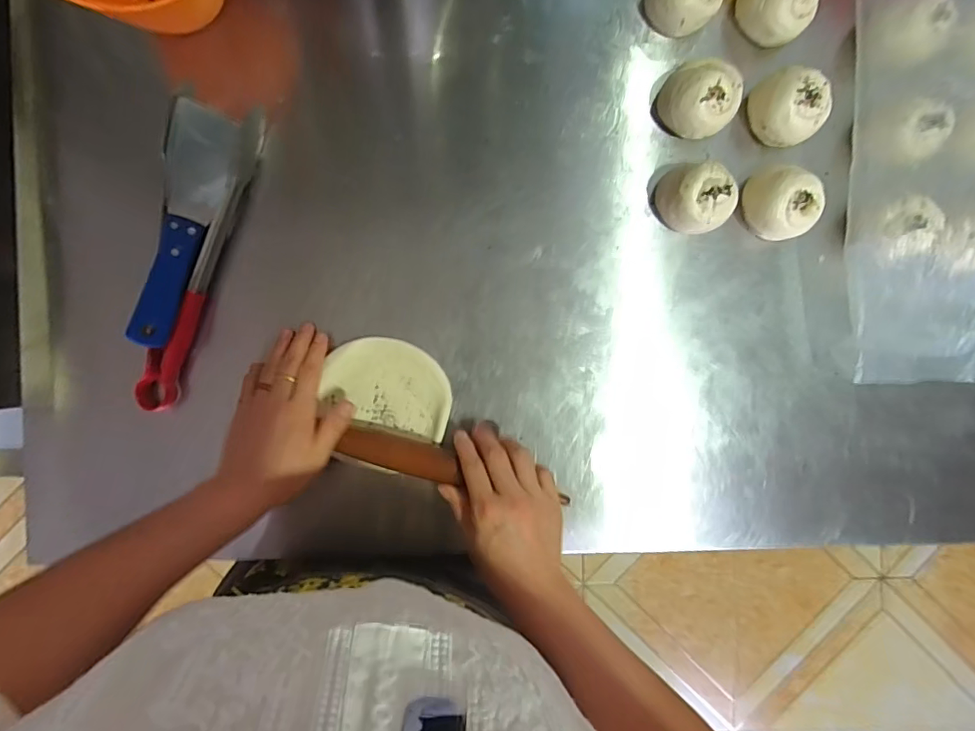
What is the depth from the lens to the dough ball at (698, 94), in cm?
48.6
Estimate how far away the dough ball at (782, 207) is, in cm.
49.4
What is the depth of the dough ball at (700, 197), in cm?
48.8
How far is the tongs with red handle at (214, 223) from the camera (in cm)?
48.5
